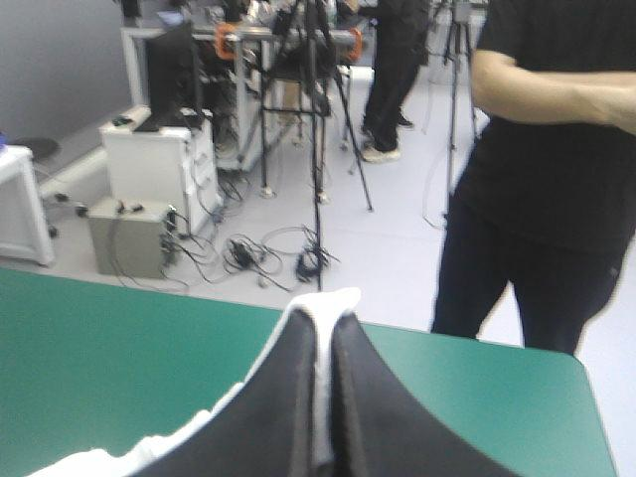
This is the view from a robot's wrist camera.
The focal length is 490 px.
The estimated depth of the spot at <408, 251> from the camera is 2.66 meters.
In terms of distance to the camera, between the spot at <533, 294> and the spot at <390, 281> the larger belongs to the spot at <390, 281>.
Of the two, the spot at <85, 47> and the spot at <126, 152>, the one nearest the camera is the spot at <126, 152>.
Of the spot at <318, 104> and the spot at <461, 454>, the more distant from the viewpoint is the spot at <318, 104>.
